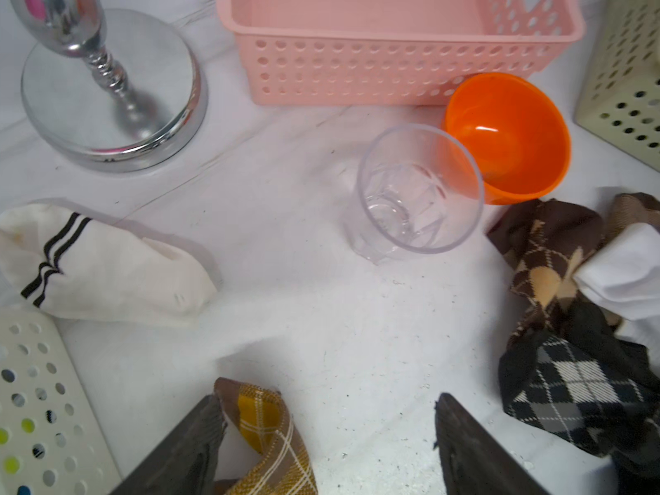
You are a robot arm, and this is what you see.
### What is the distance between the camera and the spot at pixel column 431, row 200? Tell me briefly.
I'd estimate 0.222 metres.

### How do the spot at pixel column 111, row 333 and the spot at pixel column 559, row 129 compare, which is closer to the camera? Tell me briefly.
The spot at pixel column 111, row 333 is closer to the camera.

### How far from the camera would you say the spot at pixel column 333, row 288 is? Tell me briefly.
0.243 metres.

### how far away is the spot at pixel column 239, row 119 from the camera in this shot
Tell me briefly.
It's about 0.262 metres away.

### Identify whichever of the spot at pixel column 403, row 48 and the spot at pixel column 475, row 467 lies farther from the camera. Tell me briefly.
My answer is the spot at pixel column 403, row 48.

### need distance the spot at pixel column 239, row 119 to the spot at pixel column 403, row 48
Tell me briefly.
It's about 0.153 metres.

